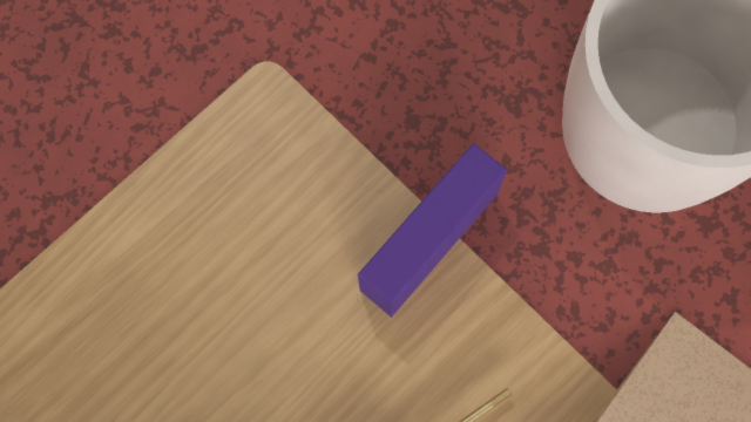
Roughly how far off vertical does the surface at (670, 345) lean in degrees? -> 79°
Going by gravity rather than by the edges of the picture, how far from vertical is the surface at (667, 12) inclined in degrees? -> 5°
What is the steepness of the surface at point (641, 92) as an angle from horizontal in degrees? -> 0°
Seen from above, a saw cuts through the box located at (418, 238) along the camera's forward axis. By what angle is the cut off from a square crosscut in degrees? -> 49°
